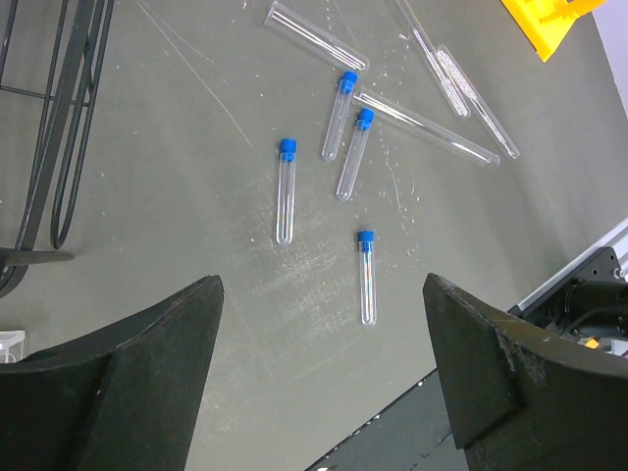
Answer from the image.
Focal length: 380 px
which farther the surface at (x=98, y=443) or the surface at (x=603, y=289): The surface at (x=603, y=289).
the surface at (x=306, y=250)/the surface at (x=506, y=217) closer to camera: The surface at (x=306, y=250).
the surface at (x=124, y=15) depth from viewpoint: 28.2 cm.
point-to-point distance the surface at (x=124, y=15)–the surface at (x=98, y=443): 31.1 cm.
range to the surface at (x=144, y=105): 28.4 cm.
camera depth of the surface at (x=255, y=424): 30.3 cm.
